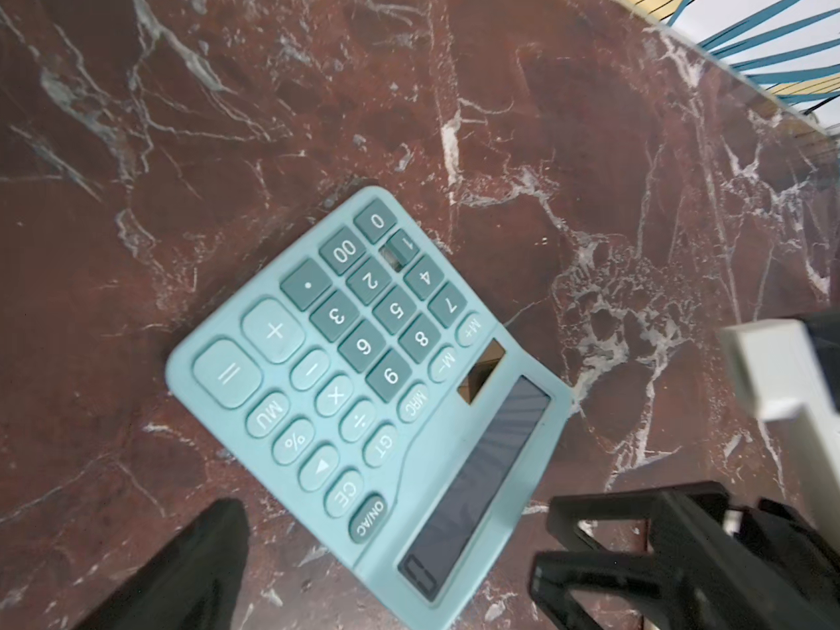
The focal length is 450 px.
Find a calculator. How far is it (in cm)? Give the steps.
Position in the image: (354, 373)
Edges: (260, 271), (512, 530)
Size in the image = √((512 - 260)² + (530 - 271)²) = 361 px
True size ≈ 15.7 cm
Distance = focal length · true size / size in the image = 450 · 15.7 / 361 = 19.6 cm
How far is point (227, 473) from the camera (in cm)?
18.1
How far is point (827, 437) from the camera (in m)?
0.146
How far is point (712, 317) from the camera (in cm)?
38.8
